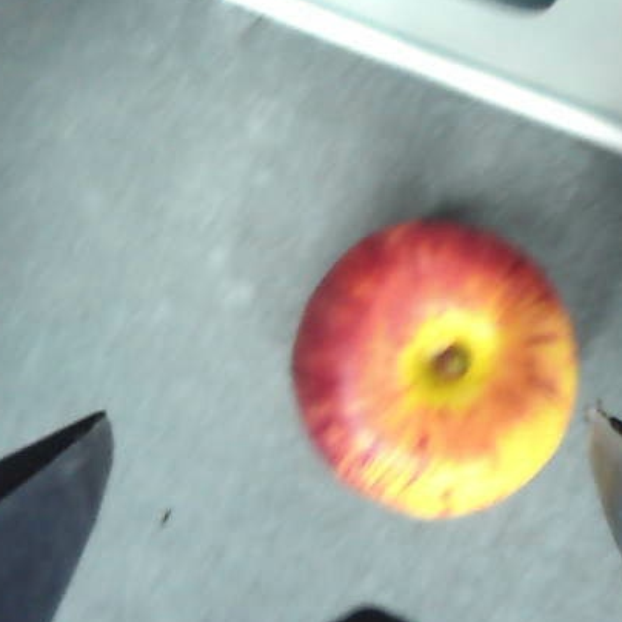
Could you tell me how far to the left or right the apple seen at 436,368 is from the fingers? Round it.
right 2 cm
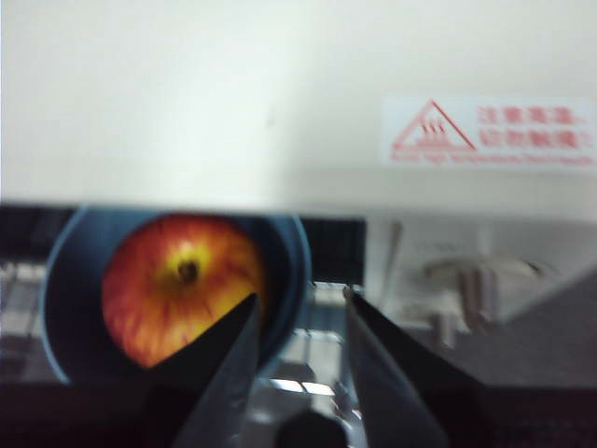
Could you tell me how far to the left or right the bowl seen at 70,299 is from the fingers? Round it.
left 11 cm
